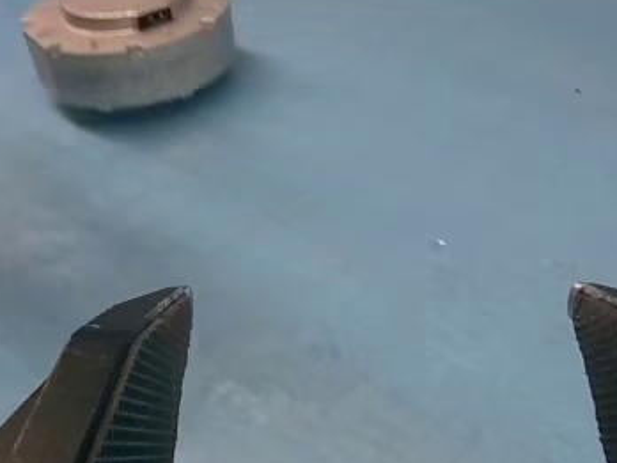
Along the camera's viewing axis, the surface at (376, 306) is 21.5 cm out.
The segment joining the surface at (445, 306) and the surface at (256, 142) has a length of 11.5 cm.
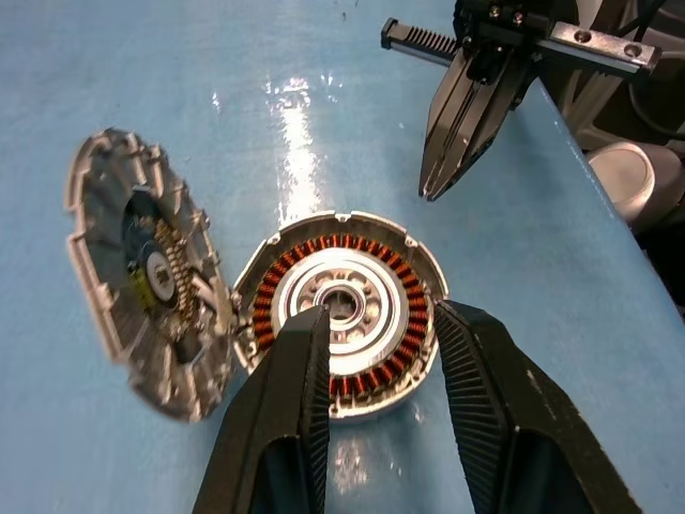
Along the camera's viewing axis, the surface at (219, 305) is 16.1 cm out.
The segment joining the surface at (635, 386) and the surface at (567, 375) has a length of 3.1 cm.
